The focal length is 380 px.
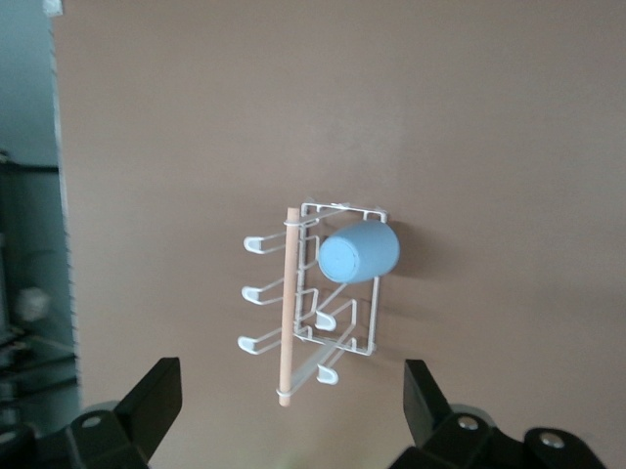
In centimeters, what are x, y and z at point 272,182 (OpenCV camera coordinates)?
(-7.3, -9.4, 63.1)

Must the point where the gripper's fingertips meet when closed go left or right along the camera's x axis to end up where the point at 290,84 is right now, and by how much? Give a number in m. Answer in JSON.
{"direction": "left", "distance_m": 0.030}

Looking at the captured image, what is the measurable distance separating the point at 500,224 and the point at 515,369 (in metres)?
0.203

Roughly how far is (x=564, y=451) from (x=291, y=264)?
359 millimetres

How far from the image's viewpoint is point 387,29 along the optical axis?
519mm

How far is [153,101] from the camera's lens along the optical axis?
0.710m

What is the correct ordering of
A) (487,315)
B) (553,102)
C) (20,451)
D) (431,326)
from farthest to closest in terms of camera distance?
(431,326) > (487,315) > (553,102) > (20,451)

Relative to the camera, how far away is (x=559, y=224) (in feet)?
1.542

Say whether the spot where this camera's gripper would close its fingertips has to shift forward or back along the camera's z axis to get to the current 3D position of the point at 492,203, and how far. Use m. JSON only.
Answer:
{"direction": "forward", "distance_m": 0.334}

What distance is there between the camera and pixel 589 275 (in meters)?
0.465

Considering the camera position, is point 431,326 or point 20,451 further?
point 431,326

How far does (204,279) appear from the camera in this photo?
725mm

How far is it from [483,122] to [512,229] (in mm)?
144

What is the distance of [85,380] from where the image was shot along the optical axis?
93.8 cm

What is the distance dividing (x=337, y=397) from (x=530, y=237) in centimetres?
39.4

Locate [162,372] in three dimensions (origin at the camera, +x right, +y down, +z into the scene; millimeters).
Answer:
(-55, 48, 135)

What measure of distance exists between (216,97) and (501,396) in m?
0.647

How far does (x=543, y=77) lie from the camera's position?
1.489ft

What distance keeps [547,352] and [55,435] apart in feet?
1.814

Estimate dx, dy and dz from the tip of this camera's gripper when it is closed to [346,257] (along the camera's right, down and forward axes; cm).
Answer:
(4.4, -4.1, 25.9)

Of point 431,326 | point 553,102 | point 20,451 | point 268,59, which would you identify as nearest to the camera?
point 20,451

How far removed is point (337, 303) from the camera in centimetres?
61.3

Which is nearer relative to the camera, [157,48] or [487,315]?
[487,315]

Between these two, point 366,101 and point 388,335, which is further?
point 388,335

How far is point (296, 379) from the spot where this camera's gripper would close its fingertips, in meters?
0.358

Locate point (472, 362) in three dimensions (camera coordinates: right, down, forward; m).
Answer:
(0.225, 0.177, 0.540)

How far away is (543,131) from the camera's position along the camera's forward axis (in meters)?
0.462
